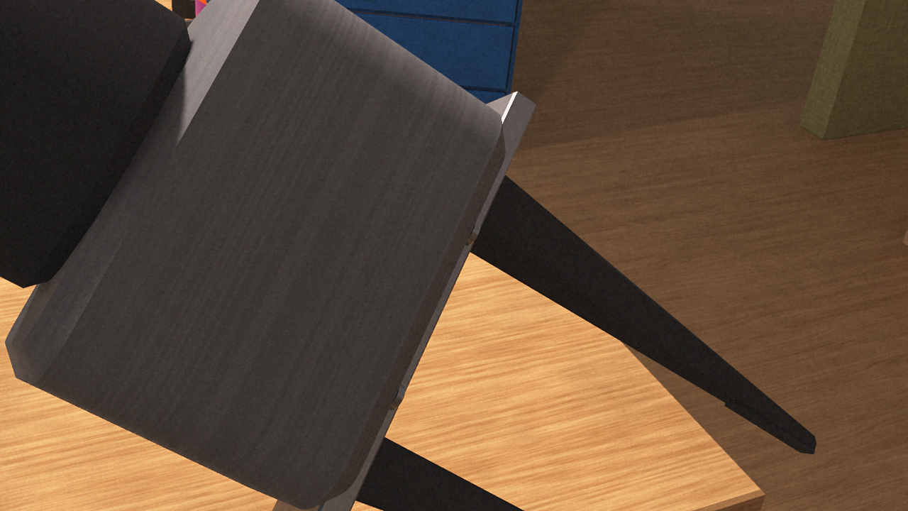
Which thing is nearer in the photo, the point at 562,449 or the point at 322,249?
the point at 322,249

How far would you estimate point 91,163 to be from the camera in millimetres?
165

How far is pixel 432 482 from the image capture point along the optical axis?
0.206m

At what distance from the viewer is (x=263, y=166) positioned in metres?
0.178

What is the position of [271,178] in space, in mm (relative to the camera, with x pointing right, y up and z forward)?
(-30, 13, 178)

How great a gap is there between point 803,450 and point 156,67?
0.585 ft

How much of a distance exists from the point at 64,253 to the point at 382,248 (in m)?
0.052

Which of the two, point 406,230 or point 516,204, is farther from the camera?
point 516,204

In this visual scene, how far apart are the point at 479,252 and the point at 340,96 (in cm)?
5.9

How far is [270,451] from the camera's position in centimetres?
17.6

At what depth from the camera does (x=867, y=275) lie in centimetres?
237.8

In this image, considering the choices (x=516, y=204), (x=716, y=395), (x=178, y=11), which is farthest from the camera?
(x=178, y=11)

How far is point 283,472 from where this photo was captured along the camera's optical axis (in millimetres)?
177

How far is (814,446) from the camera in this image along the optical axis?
0.857 ft

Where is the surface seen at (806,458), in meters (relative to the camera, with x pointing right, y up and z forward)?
(0.605, -0.348, 1.835)

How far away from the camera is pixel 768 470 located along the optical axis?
1.799 m

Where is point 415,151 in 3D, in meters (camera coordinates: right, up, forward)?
(-0.007, 0.019, 0.191)

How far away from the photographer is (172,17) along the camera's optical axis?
0.184 metres

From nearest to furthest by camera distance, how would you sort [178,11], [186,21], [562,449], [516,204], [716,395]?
[516,204] → [716,395] → [562,449] → [186,21] → [178,11]

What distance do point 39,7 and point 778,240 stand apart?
2.445m

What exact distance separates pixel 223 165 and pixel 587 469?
0.320m
